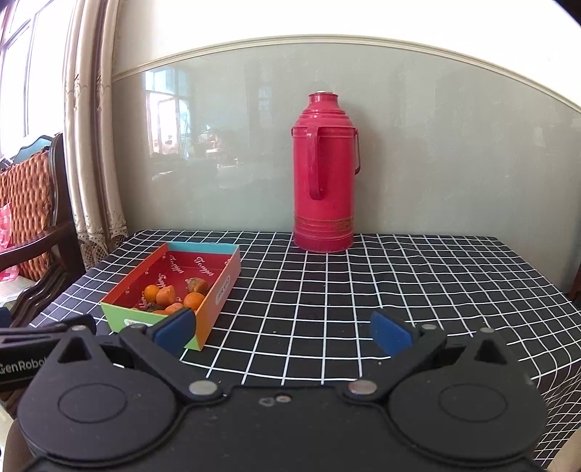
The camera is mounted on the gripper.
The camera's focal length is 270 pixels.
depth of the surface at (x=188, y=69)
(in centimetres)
Around 61.7 cm.

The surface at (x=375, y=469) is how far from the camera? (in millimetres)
Looks like 32 mm.

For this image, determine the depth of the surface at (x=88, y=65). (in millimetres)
It's 500 mm away.

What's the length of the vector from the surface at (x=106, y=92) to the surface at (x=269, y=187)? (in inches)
Just about 23.2 in.

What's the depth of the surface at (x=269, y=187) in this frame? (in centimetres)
The surface at (x=269, y=187) sits about 72.0 cm away.

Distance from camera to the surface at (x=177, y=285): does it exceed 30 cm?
Yes

